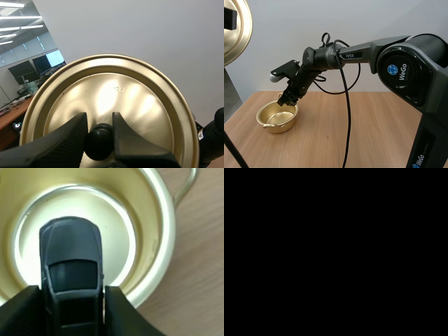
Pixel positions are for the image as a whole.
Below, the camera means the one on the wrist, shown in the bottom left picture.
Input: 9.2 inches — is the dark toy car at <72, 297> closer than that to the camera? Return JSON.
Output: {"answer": true}
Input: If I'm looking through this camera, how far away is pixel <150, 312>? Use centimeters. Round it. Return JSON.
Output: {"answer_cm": 25}
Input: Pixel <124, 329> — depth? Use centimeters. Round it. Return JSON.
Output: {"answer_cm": 8}
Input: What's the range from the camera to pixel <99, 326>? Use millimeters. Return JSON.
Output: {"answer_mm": 113}
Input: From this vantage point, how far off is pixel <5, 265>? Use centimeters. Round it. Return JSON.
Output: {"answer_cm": 24}
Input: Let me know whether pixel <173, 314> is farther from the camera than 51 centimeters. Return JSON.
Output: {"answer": false}
